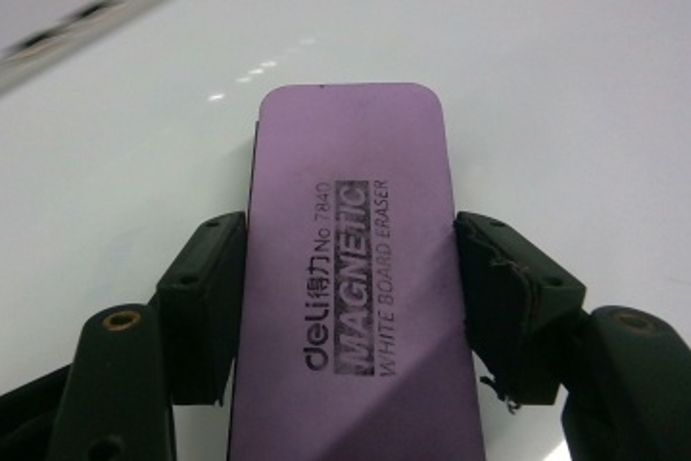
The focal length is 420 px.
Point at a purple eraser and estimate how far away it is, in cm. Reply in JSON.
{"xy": [354, 375], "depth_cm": 7.8}
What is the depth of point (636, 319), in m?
0.064
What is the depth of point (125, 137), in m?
0.149
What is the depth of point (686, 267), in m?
0.121
